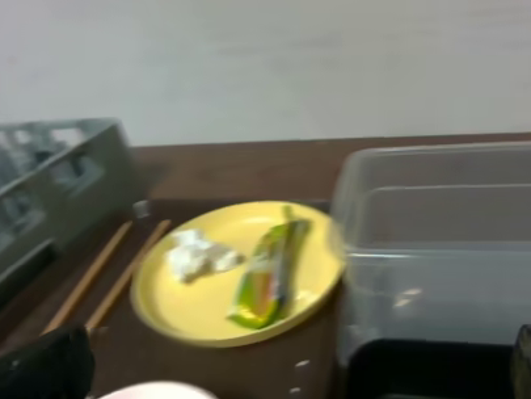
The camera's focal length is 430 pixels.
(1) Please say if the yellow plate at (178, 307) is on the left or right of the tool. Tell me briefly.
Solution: From what I can see, left.
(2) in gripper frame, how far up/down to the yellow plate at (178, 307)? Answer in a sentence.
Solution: It's 0.154 m down.
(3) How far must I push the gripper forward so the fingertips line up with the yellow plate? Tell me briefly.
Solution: 0.215 m more.
